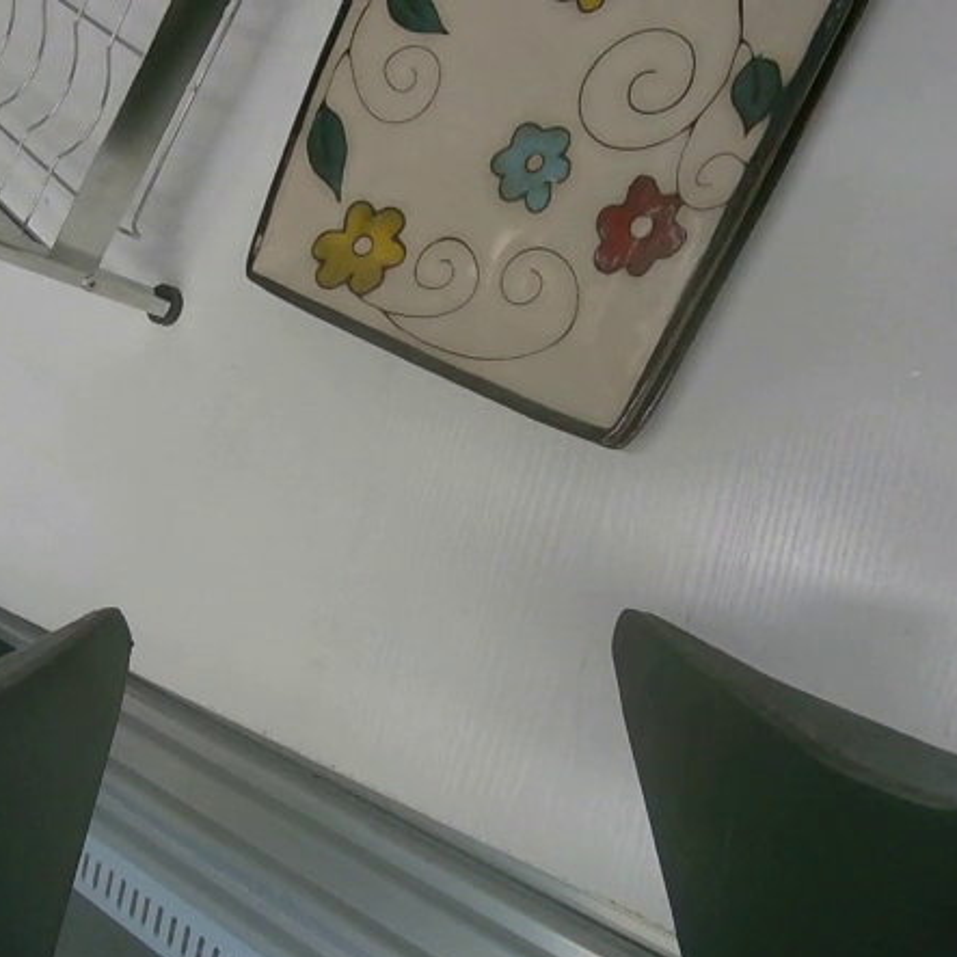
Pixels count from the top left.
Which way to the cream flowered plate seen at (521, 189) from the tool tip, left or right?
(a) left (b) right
(b)
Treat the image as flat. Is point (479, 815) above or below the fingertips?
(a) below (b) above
(a)
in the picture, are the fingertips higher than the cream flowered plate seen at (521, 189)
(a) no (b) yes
(a)
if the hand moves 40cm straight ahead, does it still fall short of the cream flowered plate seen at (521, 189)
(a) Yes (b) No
(b)
